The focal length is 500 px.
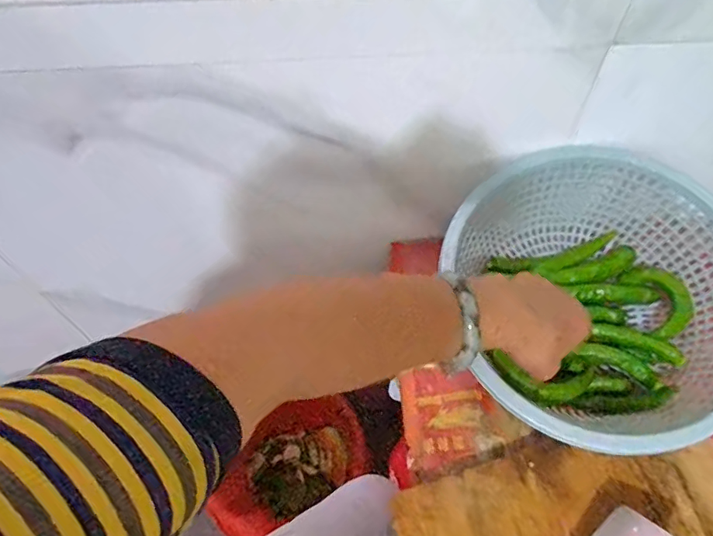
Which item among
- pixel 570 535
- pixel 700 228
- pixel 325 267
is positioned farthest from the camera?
pixel 325 267

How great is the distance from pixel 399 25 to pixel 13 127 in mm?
334

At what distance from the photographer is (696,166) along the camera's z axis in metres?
0.521

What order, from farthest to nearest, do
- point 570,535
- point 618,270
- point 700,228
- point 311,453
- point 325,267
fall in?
point 311,453 > point 325,267 > point 618,270 > point 700,228 > point 570,535

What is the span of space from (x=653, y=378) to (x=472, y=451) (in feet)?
0.603

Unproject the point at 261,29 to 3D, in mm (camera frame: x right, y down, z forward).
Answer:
(-70, -175, 373)

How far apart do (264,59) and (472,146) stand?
0.721 ft

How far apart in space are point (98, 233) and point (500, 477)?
19.27 inches

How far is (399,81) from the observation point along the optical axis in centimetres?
42.7

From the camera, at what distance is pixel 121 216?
554 millimetres

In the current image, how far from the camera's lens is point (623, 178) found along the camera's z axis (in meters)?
0.494

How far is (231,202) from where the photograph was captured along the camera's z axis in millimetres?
526

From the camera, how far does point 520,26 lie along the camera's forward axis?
15.32 inches

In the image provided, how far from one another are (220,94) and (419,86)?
0.550ft

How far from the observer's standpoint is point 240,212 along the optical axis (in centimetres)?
54.0

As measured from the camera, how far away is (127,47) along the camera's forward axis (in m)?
0.375

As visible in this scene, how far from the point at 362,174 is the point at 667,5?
0.949 feet

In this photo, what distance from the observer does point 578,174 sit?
0.504m

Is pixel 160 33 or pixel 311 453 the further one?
pixel 311 453

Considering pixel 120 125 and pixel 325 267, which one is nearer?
pixel 120 125

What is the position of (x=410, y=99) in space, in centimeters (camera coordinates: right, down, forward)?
(4.9, -14.9, 44.5)

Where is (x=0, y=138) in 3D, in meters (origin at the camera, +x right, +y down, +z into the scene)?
(-0.307, -0.112, 0.451)
